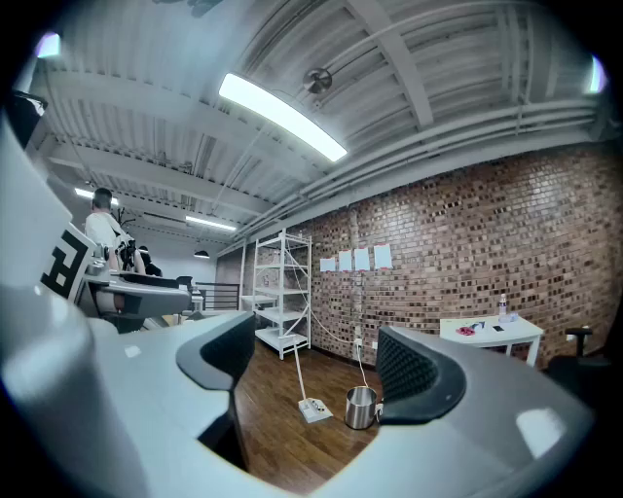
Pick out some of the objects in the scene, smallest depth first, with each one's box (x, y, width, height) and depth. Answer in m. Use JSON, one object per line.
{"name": "white paper sheet", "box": [374, 244, 19, 25], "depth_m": 1.729}
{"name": "white paper sheet", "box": [354, 247, 16, 24], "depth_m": 1.921}
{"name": "white paper sheet", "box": [339, 250, 13, 21], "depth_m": 2.102}
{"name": "white metal shelf", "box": [255, 287, 53, 9], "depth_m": 2.196}
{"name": "white metal shelf", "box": [255, 328, 53, 25], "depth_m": 2.239}
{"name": "white metal shelf", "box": [255, 307, 52, 16], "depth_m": 2.268}
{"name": "white paper sheet", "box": [320, 258, 16, 14], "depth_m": 2.287}
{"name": "white metal shelf", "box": [257, 233, 52, 17], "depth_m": 2.597}
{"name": "white table", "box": [240, 295, 37, 9], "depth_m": 2.753}

